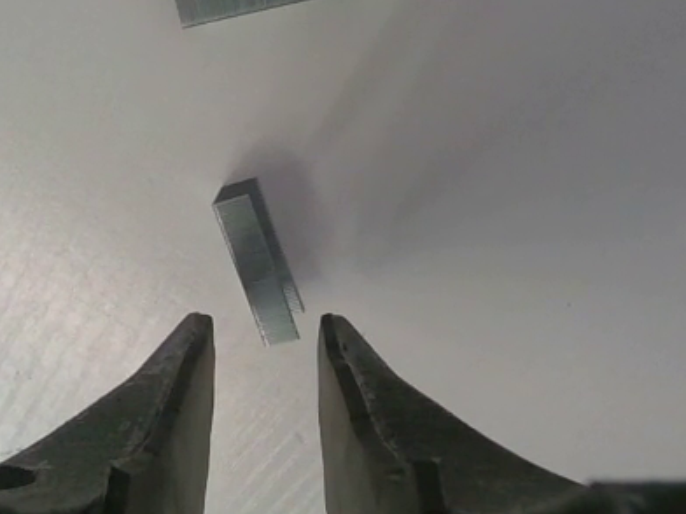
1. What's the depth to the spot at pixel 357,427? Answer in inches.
3.6 inches
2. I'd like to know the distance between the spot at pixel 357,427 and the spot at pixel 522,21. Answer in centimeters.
9.1 centimeters
